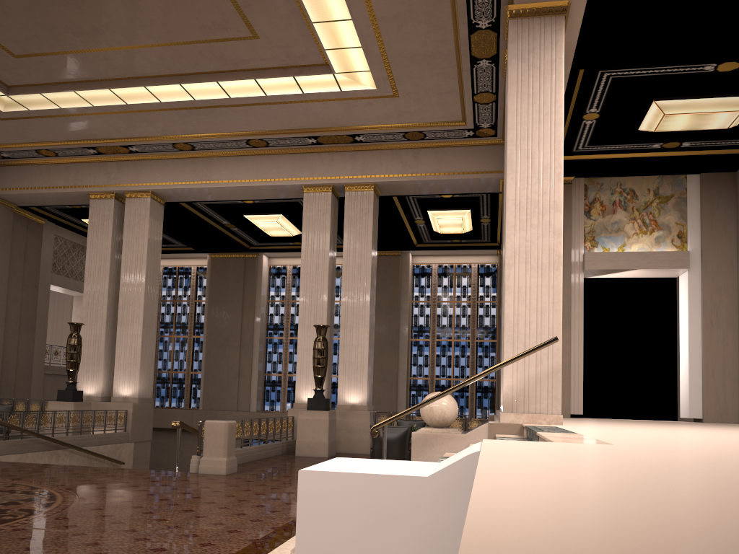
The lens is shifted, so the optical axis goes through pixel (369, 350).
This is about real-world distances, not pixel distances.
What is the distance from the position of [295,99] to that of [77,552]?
35.2 feet

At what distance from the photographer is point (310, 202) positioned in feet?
50.5

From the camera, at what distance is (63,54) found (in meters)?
11.8

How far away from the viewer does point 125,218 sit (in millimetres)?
16299

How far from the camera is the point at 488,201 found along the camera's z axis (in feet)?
54.6

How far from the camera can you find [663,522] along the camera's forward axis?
1.18m

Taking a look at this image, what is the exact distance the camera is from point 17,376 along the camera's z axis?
59.8 ft

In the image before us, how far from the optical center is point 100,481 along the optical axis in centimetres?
847

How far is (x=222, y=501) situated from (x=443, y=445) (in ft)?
8.97

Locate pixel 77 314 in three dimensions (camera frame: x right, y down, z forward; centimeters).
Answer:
(-996, -122, 2168)

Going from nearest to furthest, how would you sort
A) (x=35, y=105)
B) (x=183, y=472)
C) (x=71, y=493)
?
(x=71, y=493) → (x=183, y=472) → (x=35, y=105)

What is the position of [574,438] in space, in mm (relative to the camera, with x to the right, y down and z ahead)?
(1403, 608, 4344)

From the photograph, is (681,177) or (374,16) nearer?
(374,16)

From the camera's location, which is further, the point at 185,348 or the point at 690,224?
the point at 185,348

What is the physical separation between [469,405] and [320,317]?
27.2 feet

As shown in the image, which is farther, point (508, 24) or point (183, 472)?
point (183, 472)

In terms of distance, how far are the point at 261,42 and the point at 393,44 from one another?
234cm

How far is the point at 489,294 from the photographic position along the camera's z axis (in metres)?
21.7

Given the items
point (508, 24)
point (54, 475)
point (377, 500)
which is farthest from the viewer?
point (54, 475)

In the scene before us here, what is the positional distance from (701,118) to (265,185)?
9427mm

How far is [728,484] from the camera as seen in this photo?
6.08ft

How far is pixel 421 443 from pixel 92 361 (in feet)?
36.9

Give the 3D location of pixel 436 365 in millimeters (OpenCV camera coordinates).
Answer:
(2318, 530, 21840)
